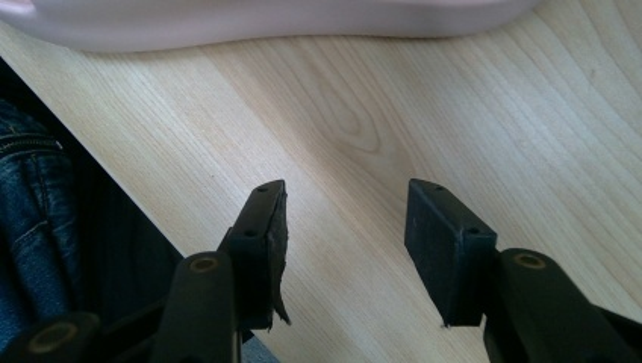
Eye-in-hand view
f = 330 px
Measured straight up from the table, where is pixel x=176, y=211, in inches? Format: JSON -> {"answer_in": 0.0}
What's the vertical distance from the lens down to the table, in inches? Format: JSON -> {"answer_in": 6.6}
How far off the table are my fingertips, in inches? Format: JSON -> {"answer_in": 2.3}
